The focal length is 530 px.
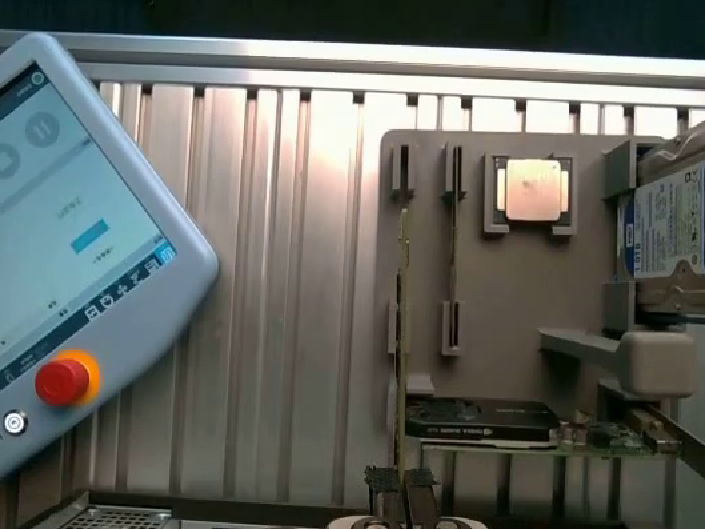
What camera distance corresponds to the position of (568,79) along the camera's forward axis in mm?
389

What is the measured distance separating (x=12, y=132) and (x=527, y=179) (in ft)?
1.157

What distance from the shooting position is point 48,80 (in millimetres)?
364

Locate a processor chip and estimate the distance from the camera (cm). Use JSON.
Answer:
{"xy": [532, 189], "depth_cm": 35.8}

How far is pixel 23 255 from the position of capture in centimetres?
36.5

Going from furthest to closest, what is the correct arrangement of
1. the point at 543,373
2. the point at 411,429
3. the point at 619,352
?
the point at 543,373
the point at 411,429
the point at 619,352

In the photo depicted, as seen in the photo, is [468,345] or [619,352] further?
[468,345]

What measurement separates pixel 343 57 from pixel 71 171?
20.6 centimetres

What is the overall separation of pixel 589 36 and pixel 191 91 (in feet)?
3.802

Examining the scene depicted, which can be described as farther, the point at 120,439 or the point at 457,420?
the point at 120,439

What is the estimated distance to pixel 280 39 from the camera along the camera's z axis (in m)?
1.271

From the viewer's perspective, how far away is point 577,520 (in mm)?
354

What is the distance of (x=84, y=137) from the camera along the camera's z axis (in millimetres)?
360

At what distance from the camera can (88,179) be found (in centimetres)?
36.0

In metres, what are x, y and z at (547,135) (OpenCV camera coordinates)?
(0.141, -0.093, 0.375)

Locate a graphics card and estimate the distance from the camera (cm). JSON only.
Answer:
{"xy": [483, 420], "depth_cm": 29.9}

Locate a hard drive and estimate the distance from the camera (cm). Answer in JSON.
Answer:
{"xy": [689, 229], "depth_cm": 27.3}

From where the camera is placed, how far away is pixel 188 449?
1.246 ft

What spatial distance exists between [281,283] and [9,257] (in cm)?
18.4

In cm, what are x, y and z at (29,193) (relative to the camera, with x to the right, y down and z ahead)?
(-21.9, -4.8, 36.5)

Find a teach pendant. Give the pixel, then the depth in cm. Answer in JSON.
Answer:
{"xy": [44, 248], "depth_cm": 36.3}
